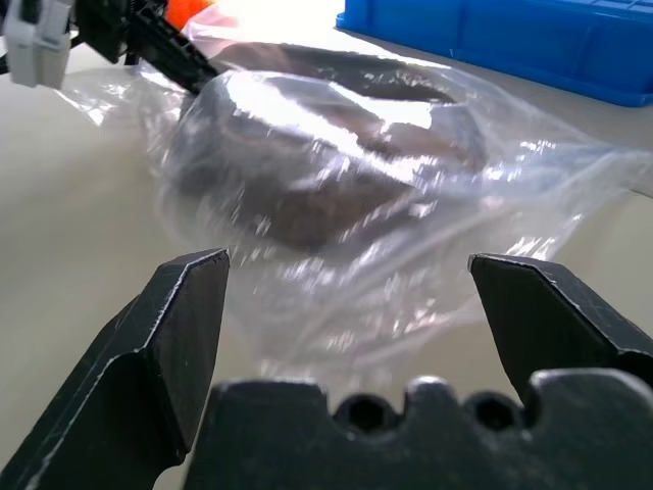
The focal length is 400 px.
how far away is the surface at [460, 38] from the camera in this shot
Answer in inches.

Approx. 15.4 inches

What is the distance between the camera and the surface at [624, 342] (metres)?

Approx. 0.058 metres

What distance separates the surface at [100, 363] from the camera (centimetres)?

Approx. 5.6 centimetres

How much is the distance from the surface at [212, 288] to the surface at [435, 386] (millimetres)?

Approx. 50 millimetres

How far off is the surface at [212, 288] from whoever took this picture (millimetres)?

Approx. 86 millimetres

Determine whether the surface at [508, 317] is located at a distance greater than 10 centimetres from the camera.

No

